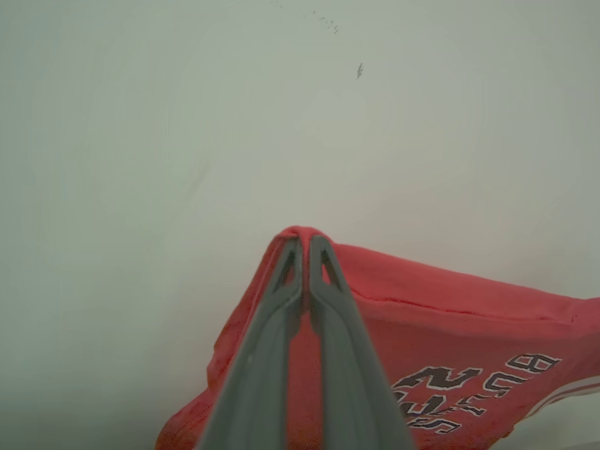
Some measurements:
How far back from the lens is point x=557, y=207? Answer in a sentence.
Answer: Looking through the camera, point x=557, y=207 is about 31.9 centimetres away.
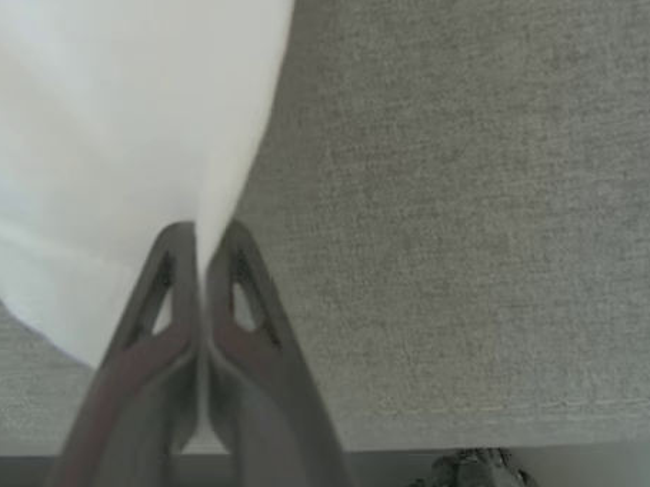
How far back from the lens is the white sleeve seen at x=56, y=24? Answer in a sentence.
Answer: Looking through the camera, the white sleeve seen at x=56, y=24 is about 13.4 centimetres away.
